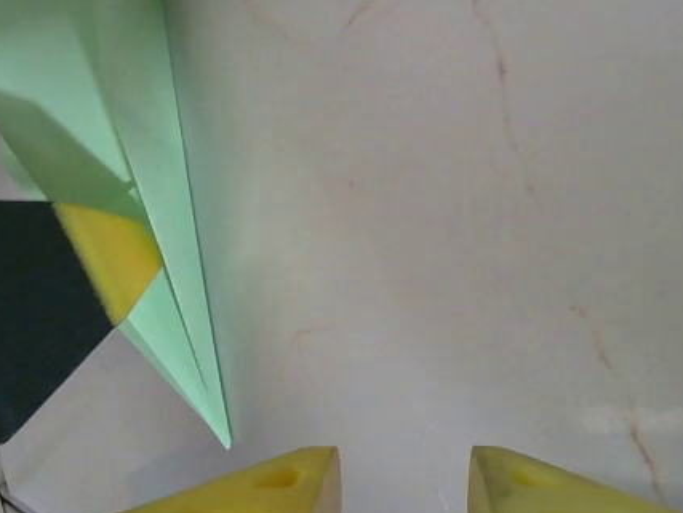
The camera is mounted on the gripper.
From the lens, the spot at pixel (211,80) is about 7.7 in away.
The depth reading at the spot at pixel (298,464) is 3.3 in.
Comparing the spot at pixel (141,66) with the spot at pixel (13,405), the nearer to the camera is the spot at pixel (13,405).
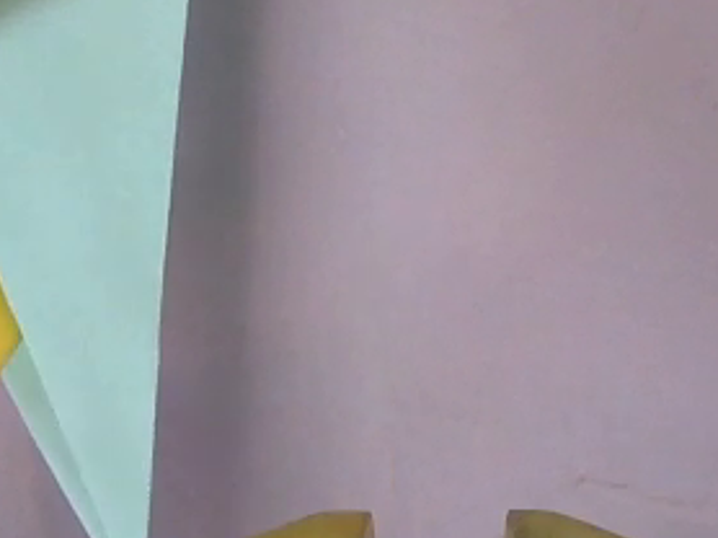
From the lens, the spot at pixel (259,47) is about 6.9 in away.
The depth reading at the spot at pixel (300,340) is 7.4 in.
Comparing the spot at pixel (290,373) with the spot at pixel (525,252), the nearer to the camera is the spot at pixel (525,252).
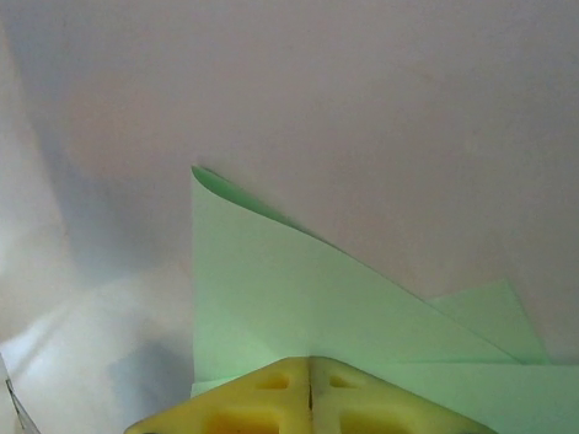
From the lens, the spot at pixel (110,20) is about 4.7 in away.
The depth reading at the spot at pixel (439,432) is 2.5 in.
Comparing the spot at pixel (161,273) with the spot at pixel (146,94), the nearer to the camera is the spot at pixel (146,94).
